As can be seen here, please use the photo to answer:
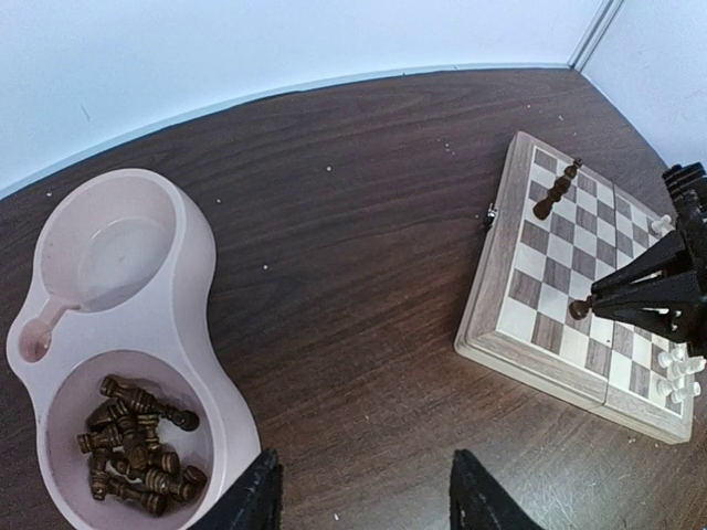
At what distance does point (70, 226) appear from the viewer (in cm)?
24.6

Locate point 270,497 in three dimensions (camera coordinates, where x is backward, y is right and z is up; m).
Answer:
(-0.080, -0.023, -0.055)

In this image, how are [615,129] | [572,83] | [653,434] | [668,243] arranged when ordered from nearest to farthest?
[668,243] < [653,434] < [615,129] < [572,83]

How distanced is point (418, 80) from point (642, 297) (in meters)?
0.398

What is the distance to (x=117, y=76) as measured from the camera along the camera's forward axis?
0.300 metres

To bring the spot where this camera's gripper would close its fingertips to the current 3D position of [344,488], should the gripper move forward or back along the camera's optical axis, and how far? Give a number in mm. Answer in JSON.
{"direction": "forward", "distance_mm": 138}

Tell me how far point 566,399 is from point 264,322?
0.260 metres

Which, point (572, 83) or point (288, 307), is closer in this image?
point (288, 307)

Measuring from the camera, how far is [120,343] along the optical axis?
202 mm

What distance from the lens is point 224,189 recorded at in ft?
1.078

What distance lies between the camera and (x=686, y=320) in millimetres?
186

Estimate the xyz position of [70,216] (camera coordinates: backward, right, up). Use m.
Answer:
(-0.244, -0.247, 0.050)

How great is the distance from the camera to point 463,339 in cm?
27.5

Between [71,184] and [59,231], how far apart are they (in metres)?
0.111

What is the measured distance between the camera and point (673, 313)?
0.195 meters

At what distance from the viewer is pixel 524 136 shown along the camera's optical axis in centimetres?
39.9

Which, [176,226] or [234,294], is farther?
[234,294]

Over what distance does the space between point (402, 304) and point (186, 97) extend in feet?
1.120

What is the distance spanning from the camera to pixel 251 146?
35.8 centimetres

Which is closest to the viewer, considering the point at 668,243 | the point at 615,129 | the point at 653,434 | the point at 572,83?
the point at 668,243

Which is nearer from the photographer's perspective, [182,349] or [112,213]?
[182,349]

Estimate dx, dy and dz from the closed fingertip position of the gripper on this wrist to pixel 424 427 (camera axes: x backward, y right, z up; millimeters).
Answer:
(-166, 45, -60)

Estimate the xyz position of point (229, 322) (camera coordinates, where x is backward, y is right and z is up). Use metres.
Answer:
(-0.274, -0.103, -0.036)

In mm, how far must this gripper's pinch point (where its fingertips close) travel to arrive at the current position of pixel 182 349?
162

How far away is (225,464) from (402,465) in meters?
0.126

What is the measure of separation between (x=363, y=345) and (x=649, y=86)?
0.747 m

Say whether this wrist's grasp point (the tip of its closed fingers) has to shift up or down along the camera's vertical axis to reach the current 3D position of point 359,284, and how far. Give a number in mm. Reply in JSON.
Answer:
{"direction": "up", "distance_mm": 46}
